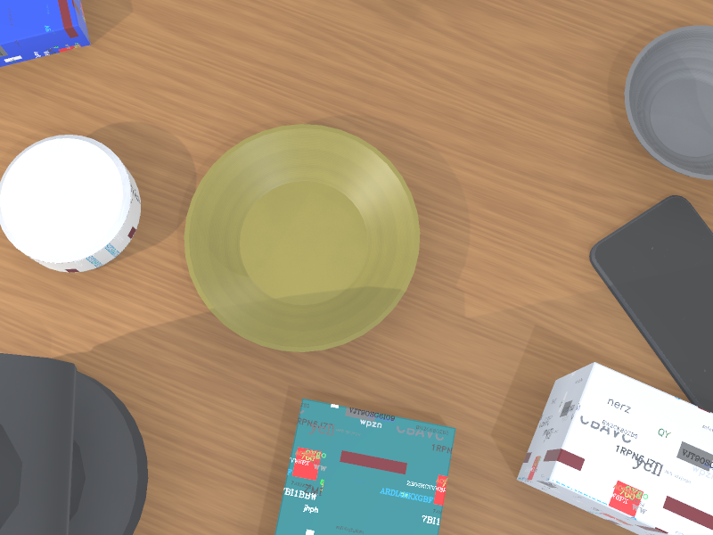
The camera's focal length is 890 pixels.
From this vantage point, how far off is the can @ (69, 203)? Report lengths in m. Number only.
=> 0.558
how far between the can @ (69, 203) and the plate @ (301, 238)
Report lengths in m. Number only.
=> 0.148
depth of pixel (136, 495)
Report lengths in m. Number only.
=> 0.524
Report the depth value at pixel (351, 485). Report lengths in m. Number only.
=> 0.519
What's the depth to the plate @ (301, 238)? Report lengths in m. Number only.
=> 0.585
